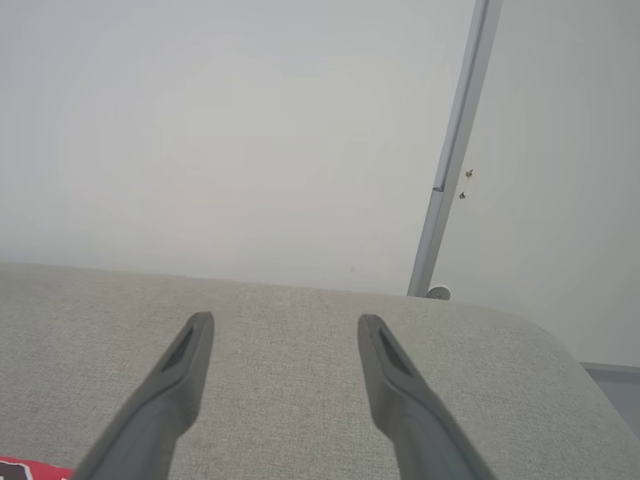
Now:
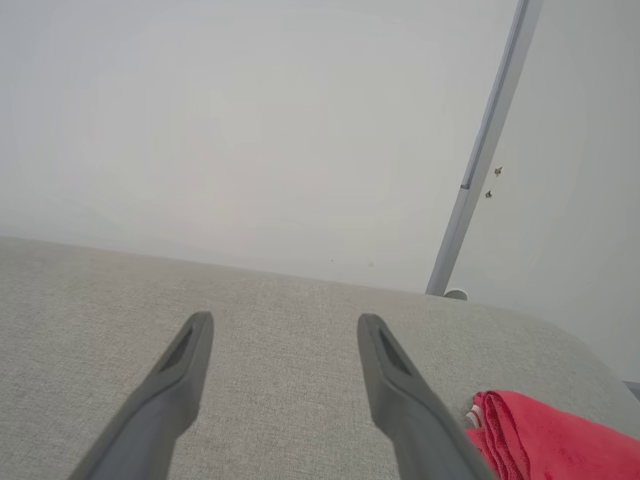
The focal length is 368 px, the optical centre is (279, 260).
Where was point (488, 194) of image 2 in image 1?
[462, 195]
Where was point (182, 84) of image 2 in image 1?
[166, 112]
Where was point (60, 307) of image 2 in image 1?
[65, 329]
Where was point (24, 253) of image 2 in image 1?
[29, 280]
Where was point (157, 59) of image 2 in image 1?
[141, 91]
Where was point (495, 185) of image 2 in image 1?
[468, 187]
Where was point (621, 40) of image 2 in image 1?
[579, 43]
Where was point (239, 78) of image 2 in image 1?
[218, 104]
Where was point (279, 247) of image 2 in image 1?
[267, 257]
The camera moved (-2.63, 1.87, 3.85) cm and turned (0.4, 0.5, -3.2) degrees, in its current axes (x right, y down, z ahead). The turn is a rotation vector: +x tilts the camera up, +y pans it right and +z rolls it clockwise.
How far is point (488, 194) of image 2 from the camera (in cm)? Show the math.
Match in image 1: (462, 195)
Lens distortion: small
Corrected for the turn = (462, 195) rotated by (-0.4, -0.5, 3.2) degrees = (461, 208)
Shift in x = 461 - 488 = -27 px
Pixels from centre = 461 - 279 = 182 px
Depth = (focal length * move right - pixels from centre * move ahead) / shift = (368 * (-2.63) - 182 * 3.85) / (-27) = (-967.84 - 700.7) / (-27) = -1668.54 / (-27) = 61.8 cm
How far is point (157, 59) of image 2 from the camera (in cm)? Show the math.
Match in image 1: (141, 91)
Lens distortion: small
Corrected for the turn = (141, 91) rotated by (-0.4, -0.5, 3.2) degrees = (147, 86)
Shift in y = 86 - 59 = 27 px
Pixels from centre = 86 - 260 = -174 px
Depth = (focal length * move down - pixels from centre * move ahead) / shift = (368 * 1.87 - (-174) * 3.85) / 27 = (688.16 - (-669.9)) / 27 = 1358.06 / 27 = 50.3 cm
